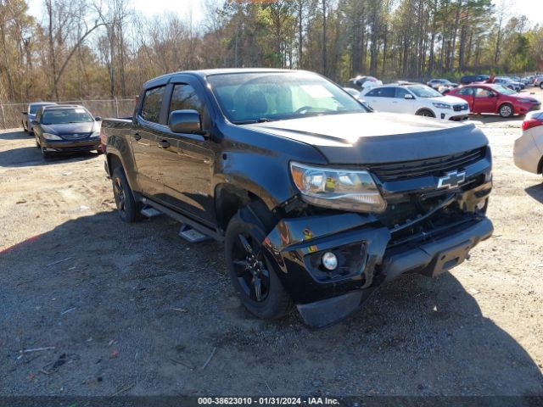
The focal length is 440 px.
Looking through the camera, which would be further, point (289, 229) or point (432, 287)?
point (432, 287)

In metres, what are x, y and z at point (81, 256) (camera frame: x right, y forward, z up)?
(-2.22, 5.12, -0.62)

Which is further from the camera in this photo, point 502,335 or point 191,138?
point 191,138

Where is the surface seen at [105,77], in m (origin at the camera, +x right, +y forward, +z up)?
(-16.65, 44.09, 12.65)

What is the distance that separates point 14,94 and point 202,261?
39.7 metres

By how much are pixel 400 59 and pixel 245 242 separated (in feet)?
253

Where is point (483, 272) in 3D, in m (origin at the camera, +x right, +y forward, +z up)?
(1.95, 4.05, -0.64)

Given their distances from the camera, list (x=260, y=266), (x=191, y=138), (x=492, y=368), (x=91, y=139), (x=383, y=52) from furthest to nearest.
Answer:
(x=383, y=52) → (x=91, y=139) → (x=191, y=138) → (x=260, y=266) → (x=492, y=368)

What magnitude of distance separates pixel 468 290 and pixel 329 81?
259 cm

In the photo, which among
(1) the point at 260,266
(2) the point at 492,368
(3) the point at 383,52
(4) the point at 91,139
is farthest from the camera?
(3) the point at 383,52

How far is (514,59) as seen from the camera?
251 ft

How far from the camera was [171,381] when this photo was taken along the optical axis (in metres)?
2.81

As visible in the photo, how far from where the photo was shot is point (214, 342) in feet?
10.6

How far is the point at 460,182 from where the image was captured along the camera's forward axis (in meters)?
3.15

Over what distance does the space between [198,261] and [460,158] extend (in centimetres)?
283

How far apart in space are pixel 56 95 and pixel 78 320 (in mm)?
40760

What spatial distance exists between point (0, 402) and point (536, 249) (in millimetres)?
4757

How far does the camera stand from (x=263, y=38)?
1937 inches

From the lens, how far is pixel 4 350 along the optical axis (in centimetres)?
326

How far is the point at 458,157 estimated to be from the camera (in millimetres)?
3223

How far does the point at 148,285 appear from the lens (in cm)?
424

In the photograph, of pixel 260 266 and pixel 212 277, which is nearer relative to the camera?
pixel 260 266

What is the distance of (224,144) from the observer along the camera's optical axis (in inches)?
139
